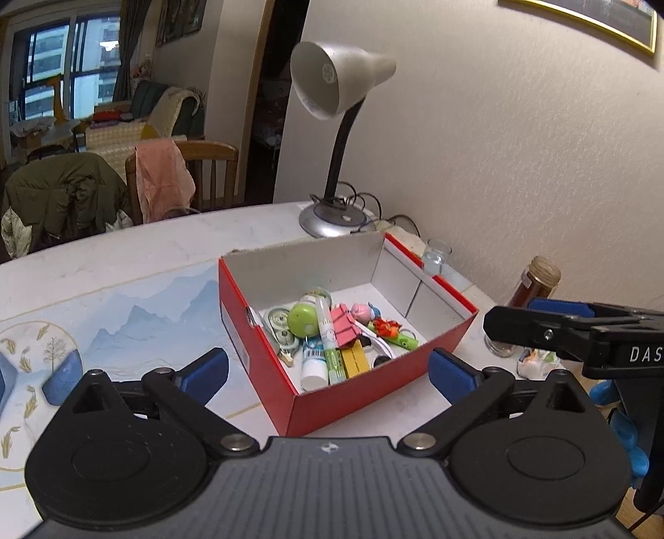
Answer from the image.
Which object, the point at column 165, row 383 or the green round case at column 304, row 319, has more distance to the camera? the green round case at column 304, row 319
Depth to the yellow box at column 355, row 360, please. I need it in metres. Round it. 0.38 metres
Given 0.73 metres, is the white bottle at column 313, row 367 nearer the camera than that? yes
between the pig toy at column 364, row 311 and the grey desk lamp at column 335, row 216 which is further from camera the grey desk lamp
distance from camera to the glue stick at column 328, row 331 in metres? Round it. 0.37 metres
Is the red box at column 332, row 407 out past 0.12 metres from the camera? yes
Along the viewing direction, how far away is the point at column 209, row 41 in metres? Round it. 1.55 metres
Range to the point at column 557, row 202 in metres? Round it. 0.51 metres
